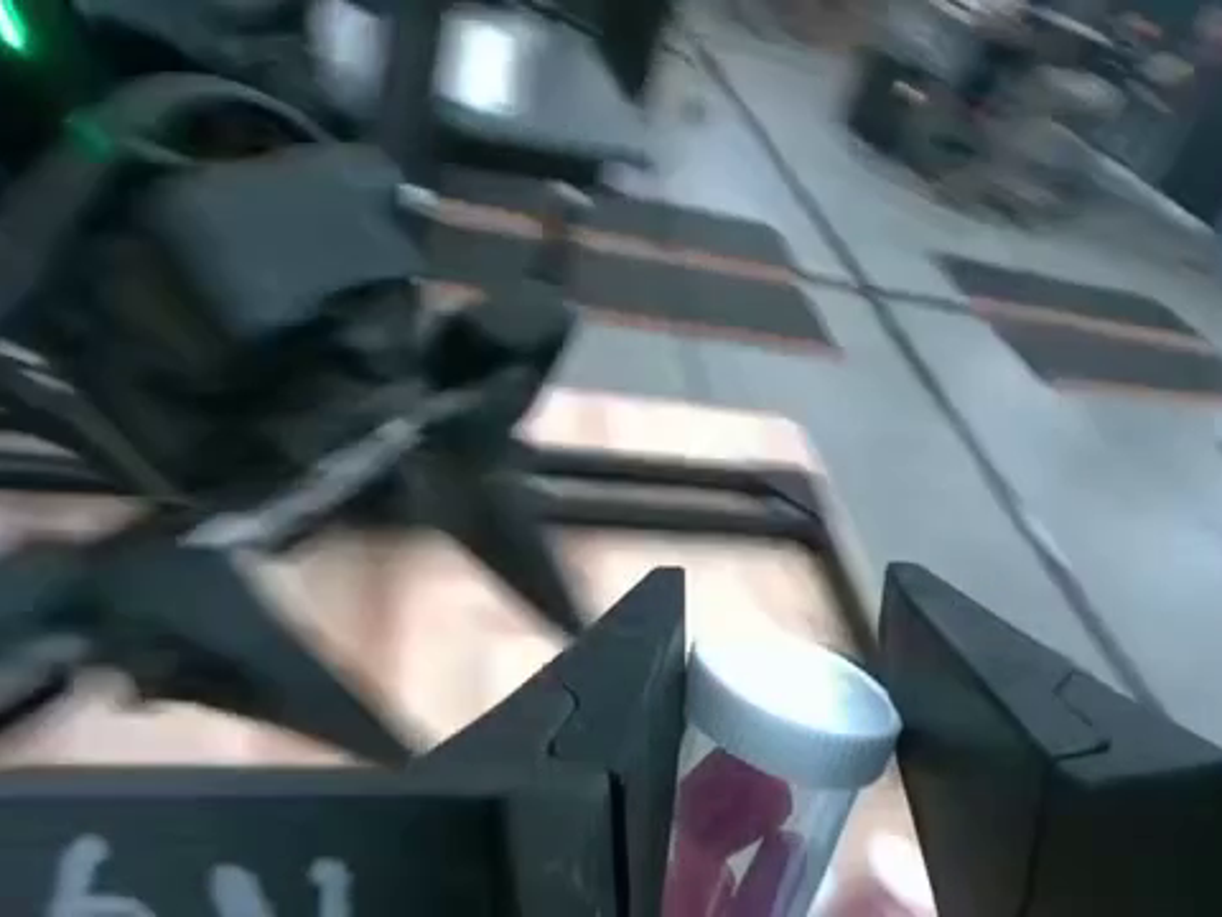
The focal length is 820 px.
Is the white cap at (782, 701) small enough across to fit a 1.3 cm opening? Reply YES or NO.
NO
